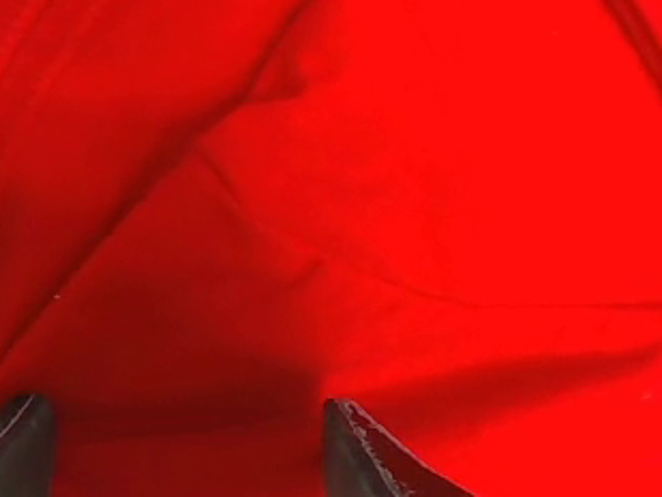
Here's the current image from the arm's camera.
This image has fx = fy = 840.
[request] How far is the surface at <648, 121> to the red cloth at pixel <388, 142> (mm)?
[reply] 50 millimeters
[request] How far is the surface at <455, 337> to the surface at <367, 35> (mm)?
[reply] 60 millimeters
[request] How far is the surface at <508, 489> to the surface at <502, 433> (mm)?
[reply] 15 millimeters
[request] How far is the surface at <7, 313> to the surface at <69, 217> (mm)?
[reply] 20 millimeters
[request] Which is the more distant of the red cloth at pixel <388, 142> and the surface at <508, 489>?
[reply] the surface at <508, 489>
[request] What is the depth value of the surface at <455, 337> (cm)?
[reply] 16.5 centimeters
